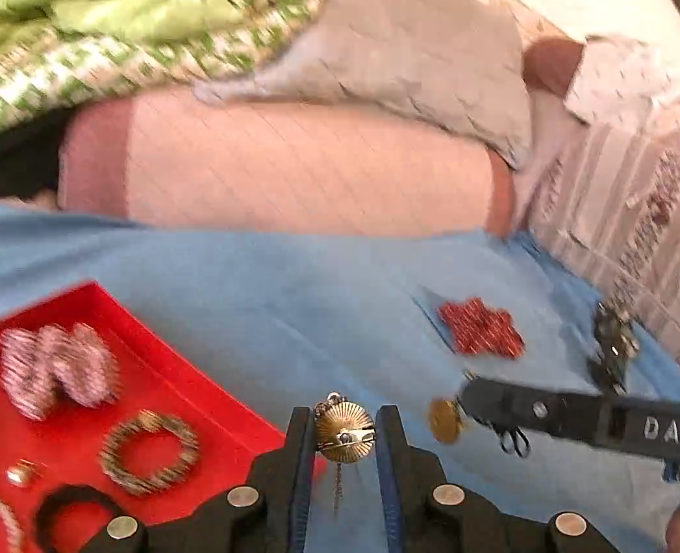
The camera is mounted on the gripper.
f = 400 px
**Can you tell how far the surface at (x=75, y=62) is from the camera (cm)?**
37.3

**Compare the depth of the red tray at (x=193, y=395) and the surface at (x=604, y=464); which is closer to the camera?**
red tray at (x=193, y=395)

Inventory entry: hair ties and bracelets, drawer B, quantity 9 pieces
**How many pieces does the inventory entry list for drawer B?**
9 pieces

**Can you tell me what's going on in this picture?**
A gripper holds a round gold ornament above a blue cloth, with a red tray of accessories to the left and cushions and fabrics behind.

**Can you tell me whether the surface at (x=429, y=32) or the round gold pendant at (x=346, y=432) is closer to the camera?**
round gold pendant at (x=346, y=432)

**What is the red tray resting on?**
The red tray is on a blue cloth.

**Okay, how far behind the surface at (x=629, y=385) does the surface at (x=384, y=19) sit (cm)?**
13.1

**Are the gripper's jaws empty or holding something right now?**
Holding something

